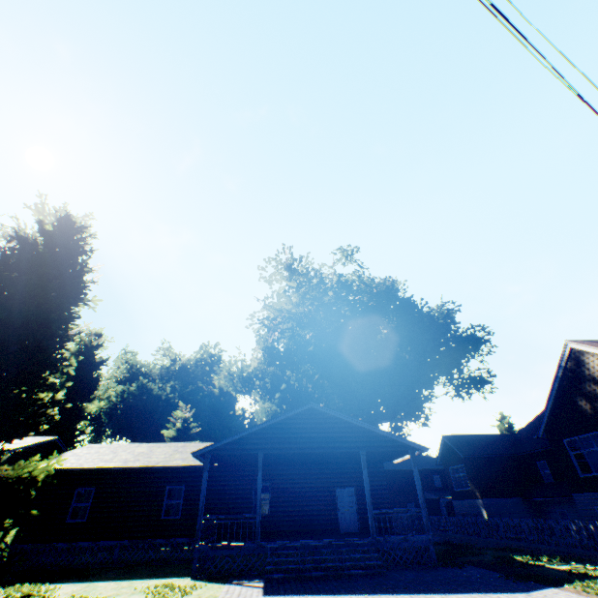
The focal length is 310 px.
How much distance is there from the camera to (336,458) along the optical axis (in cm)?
1705

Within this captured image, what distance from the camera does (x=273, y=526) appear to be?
17174 mm

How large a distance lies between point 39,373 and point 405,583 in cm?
1427

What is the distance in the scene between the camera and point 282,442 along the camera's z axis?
15101 mm

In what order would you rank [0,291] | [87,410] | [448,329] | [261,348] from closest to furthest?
[0,291] → [261,348] → [448,329] → [87,410]

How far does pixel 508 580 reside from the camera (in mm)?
10269

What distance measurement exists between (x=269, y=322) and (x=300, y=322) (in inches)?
132

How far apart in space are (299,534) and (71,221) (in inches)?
767

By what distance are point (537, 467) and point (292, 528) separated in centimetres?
2358

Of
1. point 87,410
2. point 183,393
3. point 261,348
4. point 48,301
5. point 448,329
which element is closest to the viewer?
point 48,301

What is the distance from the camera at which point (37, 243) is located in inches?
475

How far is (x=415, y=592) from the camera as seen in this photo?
9.14m

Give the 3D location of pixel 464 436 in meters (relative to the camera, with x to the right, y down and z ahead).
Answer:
(17.18, 14.34, 31.88)

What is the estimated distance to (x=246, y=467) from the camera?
18.7m

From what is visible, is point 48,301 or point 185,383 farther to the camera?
point 185,383

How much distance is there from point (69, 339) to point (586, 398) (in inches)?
1047

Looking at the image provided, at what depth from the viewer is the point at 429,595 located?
880 centimetres

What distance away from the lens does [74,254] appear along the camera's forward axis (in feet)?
42.2

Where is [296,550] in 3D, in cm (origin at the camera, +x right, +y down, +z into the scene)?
(-9, 1059, 1286)

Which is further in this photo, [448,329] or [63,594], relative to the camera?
[448,329]

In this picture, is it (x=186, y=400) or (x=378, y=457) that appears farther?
(x=186, y=400)

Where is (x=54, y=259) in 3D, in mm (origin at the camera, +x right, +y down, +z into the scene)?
(-9272, -1457, 11741)

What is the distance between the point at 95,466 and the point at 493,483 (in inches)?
1244
